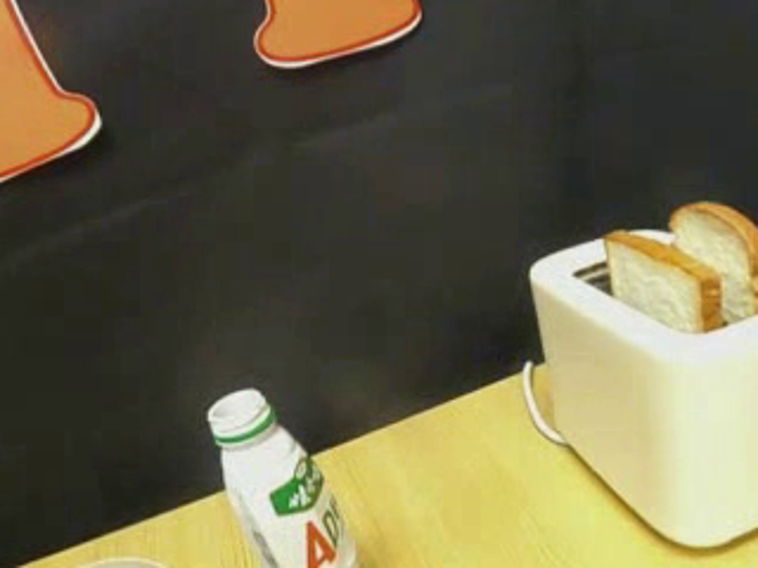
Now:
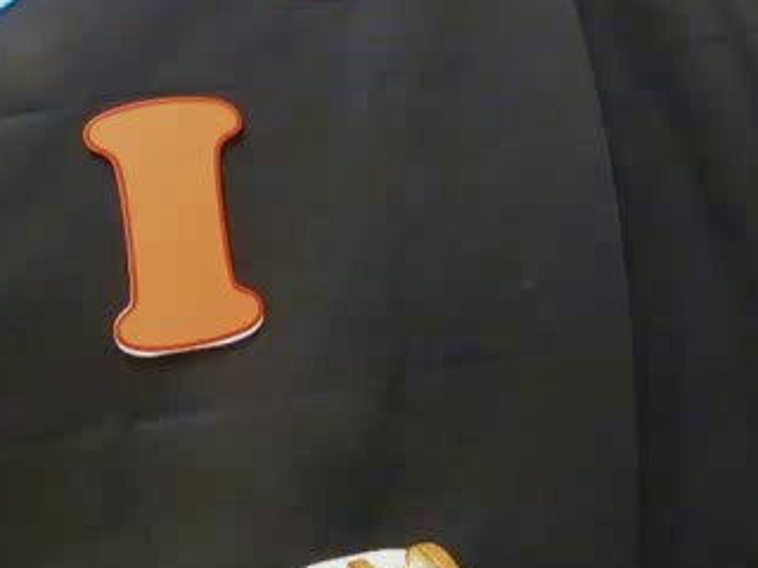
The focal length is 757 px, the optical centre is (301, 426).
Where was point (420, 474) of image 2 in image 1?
[619, 170]
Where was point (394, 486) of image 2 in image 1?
[595, 197]
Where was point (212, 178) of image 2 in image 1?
out of view
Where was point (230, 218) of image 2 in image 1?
out of view
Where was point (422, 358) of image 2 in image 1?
[601, 55]
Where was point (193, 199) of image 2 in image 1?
out of view
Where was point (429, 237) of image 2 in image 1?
out of view
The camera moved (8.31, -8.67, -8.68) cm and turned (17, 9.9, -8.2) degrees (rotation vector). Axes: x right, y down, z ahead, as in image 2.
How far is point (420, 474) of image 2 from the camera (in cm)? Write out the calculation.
In image 1: (619, 170)
Lens distortion: too large to triangulate
Estimated depth ≈ 88.5 cm
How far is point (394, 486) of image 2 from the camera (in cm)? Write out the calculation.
In image 1: (595, 197)
Lens distortion: too large to triangulate
Estimated depth ≈ 88.0 cm
